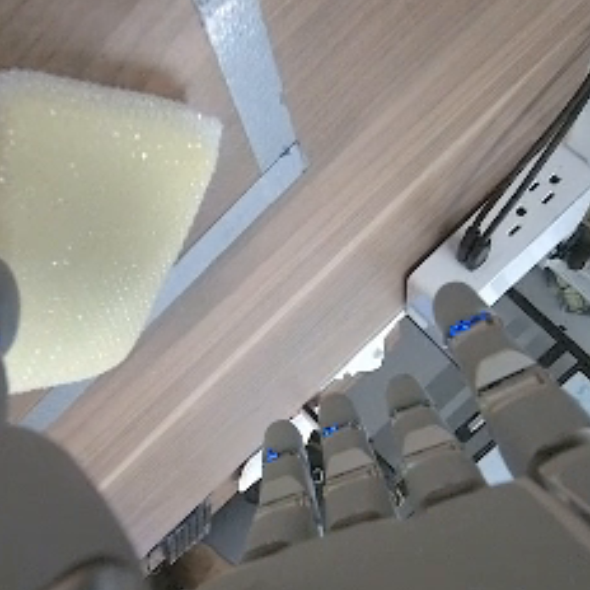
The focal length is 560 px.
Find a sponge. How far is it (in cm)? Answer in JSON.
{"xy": [95, 156], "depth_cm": 14.9}
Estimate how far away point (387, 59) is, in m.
0.223
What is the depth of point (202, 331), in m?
0.281
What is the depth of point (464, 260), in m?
0.395
